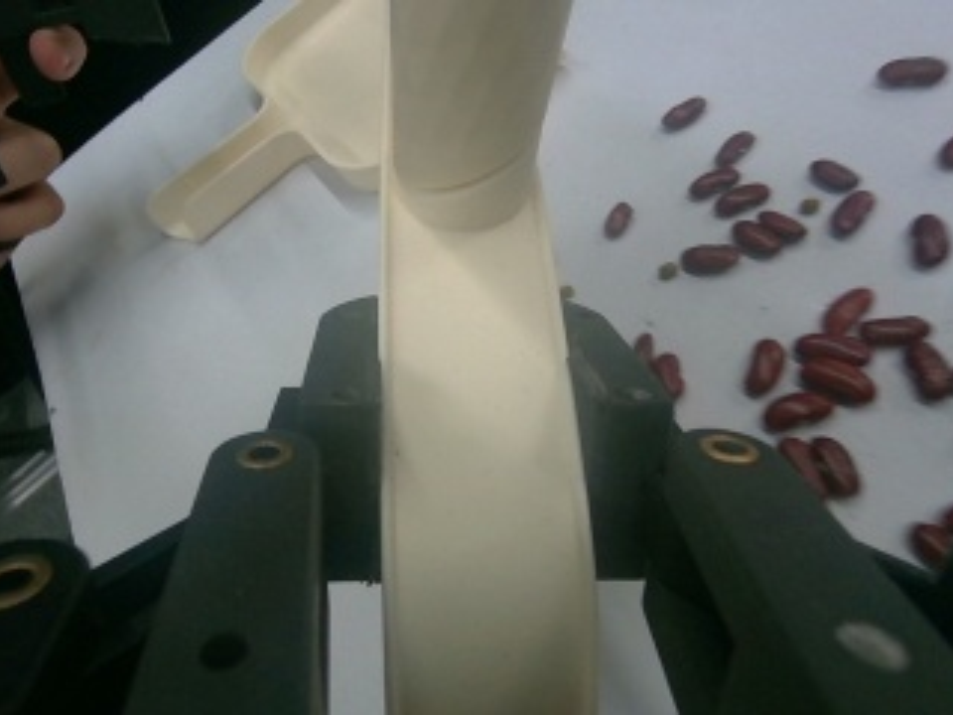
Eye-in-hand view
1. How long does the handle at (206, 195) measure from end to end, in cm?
8.2 centimetres.
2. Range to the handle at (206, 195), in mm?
303 millimetres.
